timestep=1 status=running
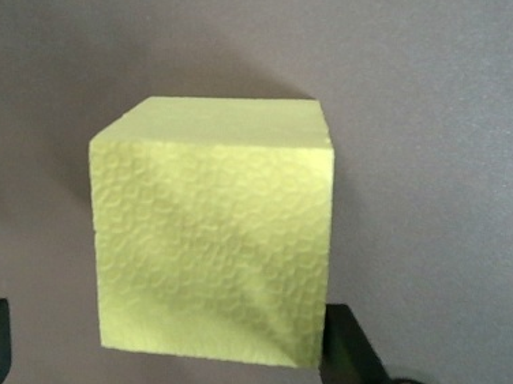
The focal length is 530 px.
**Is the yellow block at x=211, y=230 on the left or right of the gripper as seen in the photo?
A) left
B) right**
B

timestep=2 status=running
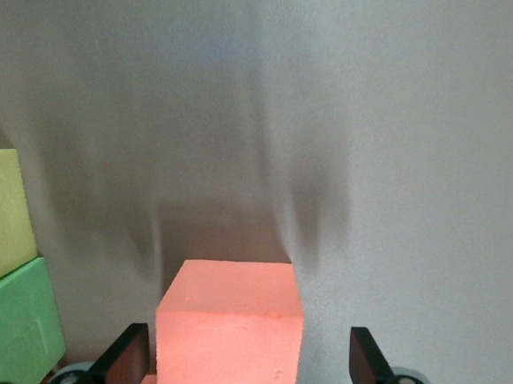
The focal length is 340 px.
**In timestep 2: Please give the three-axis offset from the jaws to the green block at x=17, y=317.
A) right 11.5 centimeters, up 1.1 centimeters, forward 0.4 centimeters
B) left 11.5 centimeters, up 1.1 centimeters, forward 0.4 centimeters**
B

